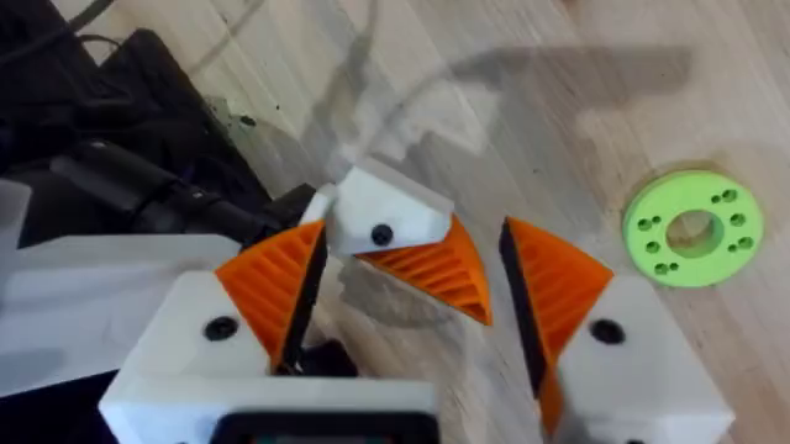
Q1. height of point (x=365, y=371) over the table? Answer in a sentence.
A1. Relative to the table, the height of point (x=365, y=371) is 0.000 meters.

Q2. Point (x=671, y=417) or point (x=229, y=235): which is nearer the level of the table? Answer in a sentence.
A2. The one that's lower is point (x=229, y=235).

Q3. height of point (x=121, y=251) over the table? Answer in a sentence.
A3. Measured up from the table, point (x=121, y=251) is at 0.232 meters.

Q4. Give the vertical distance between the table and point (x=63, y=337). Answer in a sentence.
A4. Point (x=63, y=337) is 0.253 meters above the table.

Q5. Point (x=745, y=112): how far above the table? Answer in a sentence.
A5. Point (x=745, y=112) is 0.000 meters above the table.

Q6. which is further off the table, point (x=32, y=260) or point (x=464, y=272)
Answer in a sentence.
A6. The one that's higher is point (x=32, y=260).

